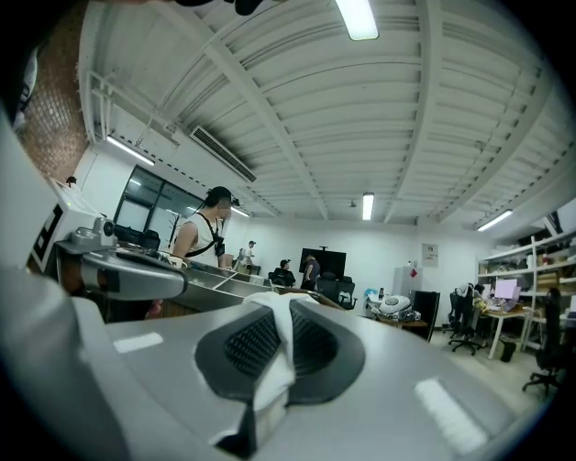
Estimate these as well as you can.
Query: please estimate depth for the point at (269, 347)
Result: ~0.078 metres.
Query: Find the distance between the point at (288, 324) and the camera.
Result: ~0.086 metres.
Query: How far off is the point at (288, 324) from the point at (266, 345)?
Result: ~0.020 metres.
